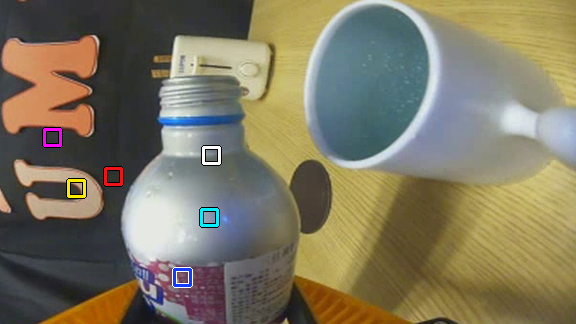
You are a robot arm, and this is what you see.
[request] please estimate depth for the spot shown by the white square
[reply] Around 100 mm
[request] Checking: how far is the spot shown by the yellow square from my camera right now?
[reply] Around 869 mm
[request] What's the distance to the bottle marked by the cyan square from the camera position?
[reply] Around 91 mm
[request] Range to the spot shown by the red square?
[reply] Around 908 mm
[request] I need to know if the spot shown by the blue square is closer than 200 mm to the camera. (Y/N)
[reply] Y
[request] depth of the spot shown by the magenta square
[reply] Around 750 mm
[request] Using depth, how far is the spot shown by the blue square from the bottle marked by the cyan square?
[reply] Around 26 mm
